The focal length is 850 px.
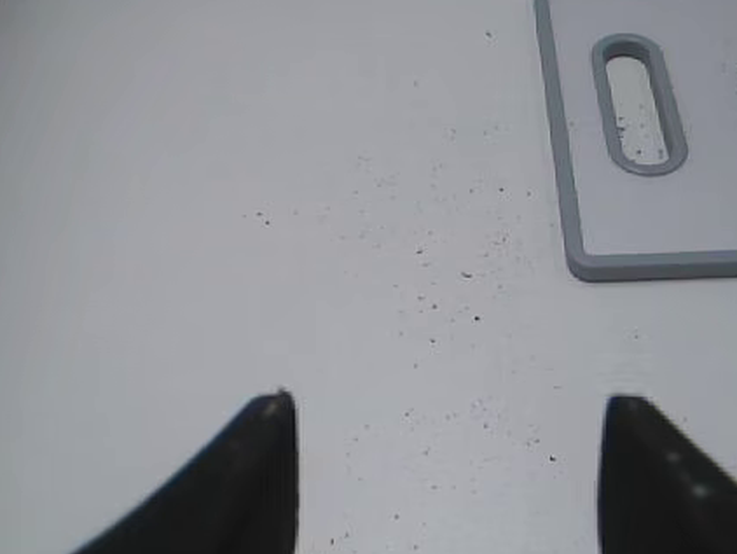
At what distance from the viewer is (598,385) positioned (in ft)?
1.20

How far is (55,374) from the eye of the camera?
404mm

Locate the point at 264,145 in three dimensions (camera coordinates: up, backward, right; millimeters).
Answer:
(72, -475, -57)

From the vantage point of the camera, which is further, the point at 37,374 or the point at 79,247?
the point at 79,247

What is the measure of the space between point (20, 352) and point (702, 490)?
1.238 feet

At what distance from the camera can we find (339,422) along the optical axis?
37.0 cm

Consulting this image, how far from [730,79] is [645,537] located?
0.41m

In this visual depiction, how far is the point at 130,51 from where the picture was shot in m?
0.54

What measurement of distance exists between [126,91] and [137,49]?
0.04 meters

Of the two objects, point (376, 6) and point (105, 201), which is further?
point (376, 6)

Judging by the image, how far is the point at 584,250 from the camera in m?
0.40

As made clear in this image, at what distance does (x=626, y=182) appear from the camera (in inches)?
16.56

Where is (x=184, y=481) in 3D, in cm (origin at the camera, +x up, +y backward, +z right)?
(-2.2, -9.4, -1.9)

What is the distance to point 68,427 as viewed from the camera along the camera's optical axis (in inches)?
15.22

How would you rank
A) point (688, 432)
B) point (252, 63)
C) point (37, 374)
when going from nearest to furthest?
point (688, 432)
point (37, 374)
point (252, 63)

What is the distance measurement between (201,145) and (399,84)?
11.7cm

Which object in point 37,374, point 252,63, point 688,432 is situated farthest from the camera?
point 252,63

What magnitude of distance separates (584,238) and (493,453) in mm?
115

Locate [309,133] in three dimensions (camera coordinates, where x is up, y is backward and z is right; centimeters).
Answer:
(8.0, -47.6, -3.2)

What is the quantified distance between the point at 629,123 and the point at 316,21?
0.682 ft

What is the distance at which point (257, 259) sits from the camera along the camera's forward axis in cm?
42.8

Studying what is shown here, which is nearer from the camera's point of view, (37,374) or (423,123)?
(37,374)

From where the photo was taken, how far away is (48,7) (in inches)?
22.62
